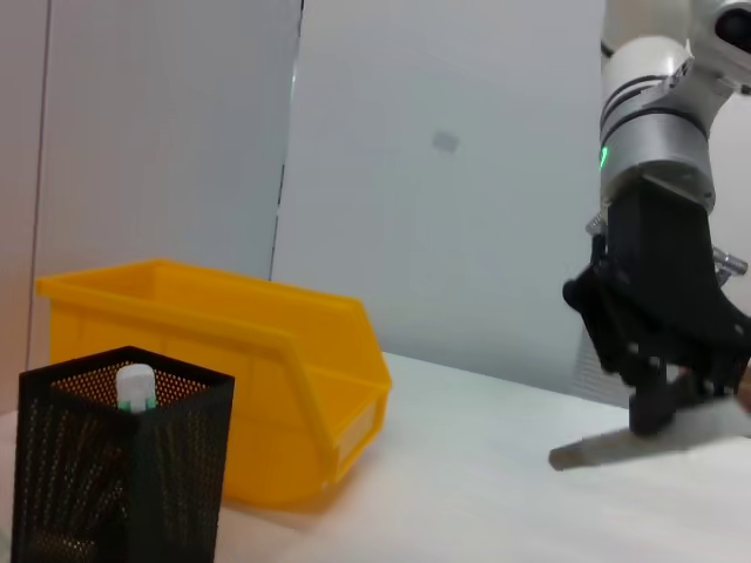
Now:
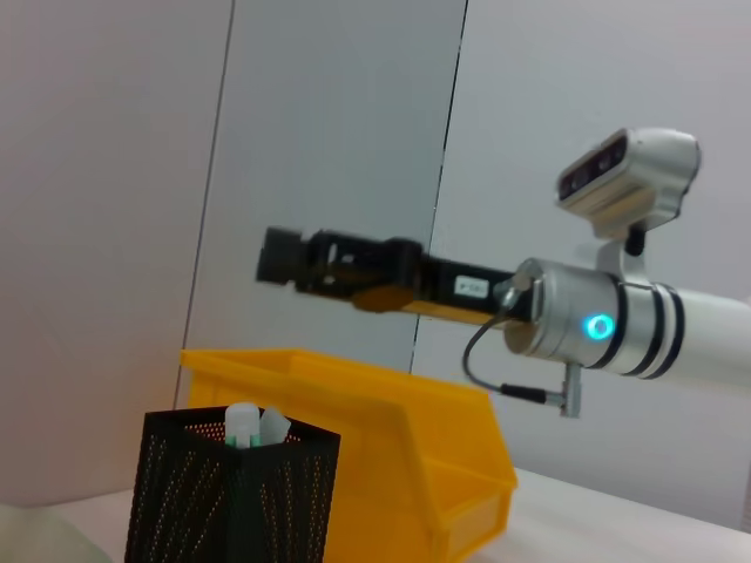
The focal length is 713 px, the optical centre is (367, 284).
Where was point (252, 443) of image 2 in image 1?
[148, 406]
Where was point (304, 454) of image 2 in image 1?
[200, 404]
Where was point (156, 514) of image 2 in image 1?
[44, 478]
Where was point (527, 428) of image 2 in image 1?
[387, 312]
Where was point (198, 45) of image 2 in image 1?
out of view
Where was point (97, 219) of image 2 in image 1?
out of view
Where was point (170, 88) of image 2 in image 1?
out of view
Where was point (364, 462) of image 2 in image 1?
[251, 389]
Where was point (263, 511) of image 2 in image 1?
[163, 467]
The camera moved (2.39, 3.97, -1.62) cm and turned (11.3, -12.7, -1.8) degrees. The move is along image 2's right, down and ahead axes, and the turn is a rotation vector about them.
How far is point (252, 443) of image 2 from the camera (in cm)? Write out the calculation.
Match in image 1: (148, 406)
Lens distortion: small
Corrected for the turn = (148, 406) rotated by (-11.3, 12.7, 1.8) degrees = (300, 545)
Disparity in y = 545 − 443 = 102 px
Pixels from centre = 545 − 284 = 261 px
Depth = (focal length × move down − pixels from centre × move ahead) / disparity = (713 × 3.97 − 261 × (-1.62)) / 102 = (2830.61 − (-422.82)) / 102 = 3253.43 / 102 = 31.9 cm
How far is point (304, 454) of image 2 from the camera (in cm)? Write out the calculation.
Match in image 1: (200, 404)
Lens distortion: small
Corrected for the turn = (200, 404) rotated by (-11.3, 12.7, 1.8) degrees = (351, 547)
Disparity in y = 547 − 454 = 93 px
Pixels from centre = 547 − 284 = 263 px
Depth = (focal length × move down − pixels from centre × move ahead) / disparity = (713 × 3.97 − 263 × (-1.62)) / 93 = (2830.61 − (-426.06)) / 93 = 3256.67 / 93 = 35.0 cm
